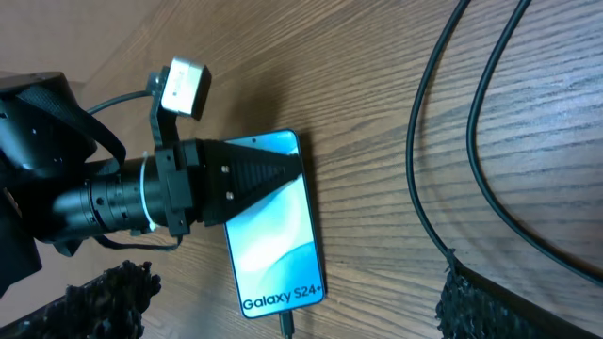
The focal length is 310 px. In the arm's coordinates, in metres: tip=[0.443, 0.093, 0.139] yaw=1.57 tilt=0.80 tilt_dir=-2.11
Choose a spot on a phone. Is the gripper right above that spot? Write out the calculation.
Phone: pixel (270, 235)
Spot straight below the gripper: (445, 212)
Gap right in the image ≈ -0.135 m
Gap up in the image ≈ -0.034 m
Image right, in the arm's axes = (cos(yaw), sin(yaw)) = (cos(1.57), sin(1.57)) = (0.001, 1.000)
Image up, in the arm's axes = (-sin(yaw), cos(yaw)) = (-1.000, 0.001)
Move = gap right × image right + gap up × image up = -0.135 × (0.001, 1.000) + (-0.034) × (-1.000, 0.001) = (0.034, -0.135) m
Target = tip + move = (0.443, 0.093) + (0.034, -0.135) = (0.477, -0.042) m
Distance to move = √(0.034² + (-0.135)²) = 0.139 m
Lined up (within 0.02 m)? 0.139 ≥ 0.02, so no
